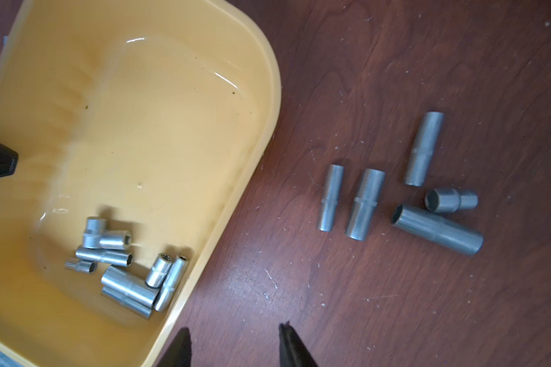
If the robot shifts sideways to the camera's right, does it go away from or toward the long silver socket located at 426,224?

toward

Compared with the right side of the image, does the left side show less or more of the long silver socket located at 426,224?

less

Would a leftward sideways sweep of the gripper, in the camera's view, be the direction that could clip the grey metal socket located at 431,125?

no

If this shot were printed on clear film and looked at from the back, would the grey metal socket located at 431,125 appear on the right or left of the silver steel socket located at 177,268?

left

